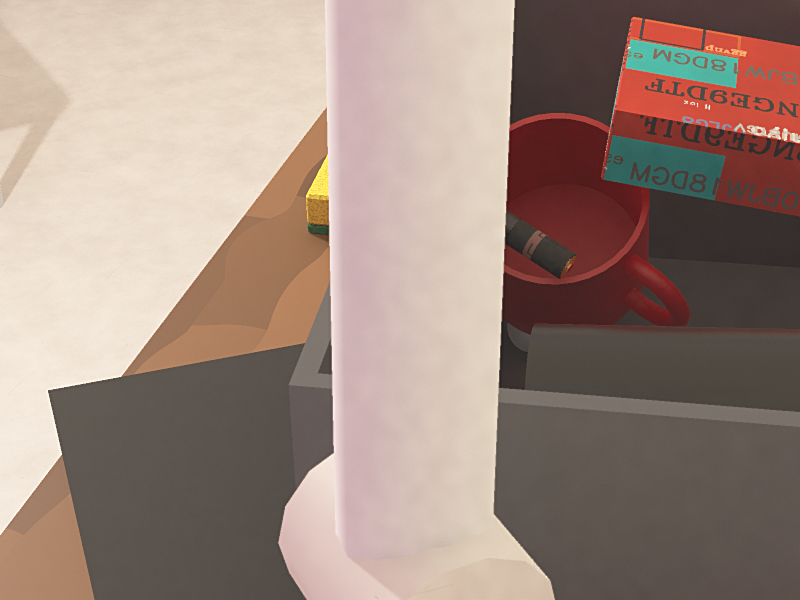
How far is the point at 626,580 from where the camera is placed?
618 millimetres

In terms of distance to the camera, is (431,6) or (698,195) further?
(698,195)

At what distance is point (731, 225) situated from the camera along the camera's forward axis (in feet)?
3.19

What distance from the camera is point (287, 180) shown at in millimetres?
1095

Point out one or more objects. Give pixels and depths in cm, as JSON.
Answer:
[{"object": "mug", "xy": [582, 224], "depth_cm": 90.4}]

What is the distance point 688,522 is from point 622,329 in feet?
0.34

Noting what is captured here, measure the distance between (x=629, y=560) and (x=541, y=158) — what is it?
0.32 m

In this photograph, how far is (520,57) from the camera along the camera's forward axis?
0.94 m

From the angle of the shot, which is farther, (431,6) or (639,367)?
(639,367)

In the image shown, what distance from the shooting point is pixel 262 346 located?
92.9cm

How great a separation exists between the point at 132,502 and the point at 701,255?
37.2 cm

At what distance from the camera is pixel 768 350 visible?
65.4 cm

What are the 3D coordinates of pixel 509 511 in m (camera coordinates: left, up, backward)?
(-0.040, -0.076, -0.610)

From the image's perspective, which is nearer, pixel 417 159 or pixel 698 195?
pixel 417 159

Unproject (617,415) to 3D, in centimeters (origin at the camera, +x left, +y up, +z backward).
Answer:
(-7.5, -4.0, -58.0)

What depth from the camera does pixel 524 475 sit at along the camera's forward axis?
1.969 feet

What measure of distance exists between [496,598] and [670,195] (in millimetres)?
512

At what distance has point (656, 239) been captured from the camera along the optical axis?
3.236ft
